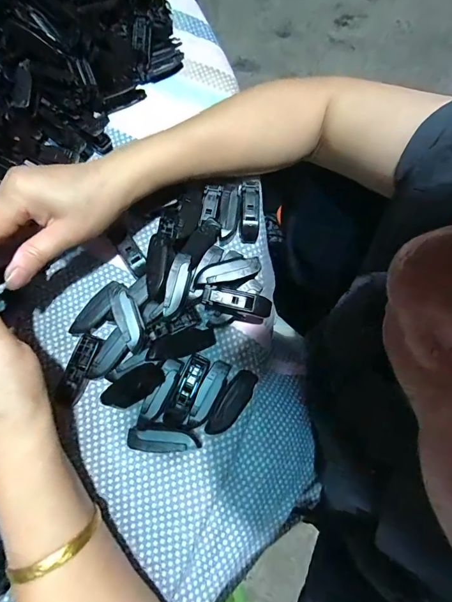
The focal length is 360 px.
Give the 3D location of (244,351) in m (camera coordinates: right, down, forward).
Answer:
(0.016, 0.039, 0.311)

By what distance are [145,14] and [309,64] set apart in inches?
49.37

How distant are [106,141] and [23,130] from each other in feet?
0.243

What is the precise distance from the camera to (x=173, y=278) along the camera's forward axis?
0.285 meters

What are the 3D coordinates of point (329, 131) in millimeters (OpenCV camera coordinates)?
(90, -151, 297)

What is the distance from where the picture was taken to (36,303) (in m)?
0.317

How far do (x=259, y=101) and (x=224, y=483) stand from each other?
13.92 inches

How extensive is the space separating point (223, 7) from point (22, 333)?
1.627 meters

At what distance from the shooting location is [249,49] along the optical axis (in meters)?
1.224

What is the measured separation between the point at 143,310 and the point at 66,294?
7.6cm

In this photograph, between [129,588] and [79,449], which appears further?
[79,449]

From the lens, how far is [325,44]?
1287mm

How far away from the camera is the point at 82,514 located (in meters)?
0.240

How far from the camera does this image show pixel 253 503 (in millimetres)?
364

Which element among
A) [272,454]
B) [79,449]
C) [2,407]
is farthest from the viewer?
[272,454]

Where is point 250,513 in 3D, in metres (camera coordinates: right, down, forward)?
(0.023, 0.191, 0.359)

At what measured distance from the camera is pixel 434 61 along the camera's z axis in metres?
1.351

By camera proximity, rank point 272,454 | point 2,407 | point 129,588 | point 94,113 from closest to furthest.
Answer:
1. point 2,407
2. point 129,588
3. point 94,113
4. point 272,454

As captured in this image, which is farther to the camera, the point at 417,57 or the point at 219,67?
the point at 417,57

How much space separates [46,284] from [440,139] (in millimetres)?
327

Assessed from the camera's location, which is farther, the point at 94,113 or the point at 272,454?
the point at 272,454

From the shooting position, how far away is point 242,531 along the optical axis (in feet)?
1.150

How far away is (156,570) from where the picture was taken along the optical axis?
32.3cm
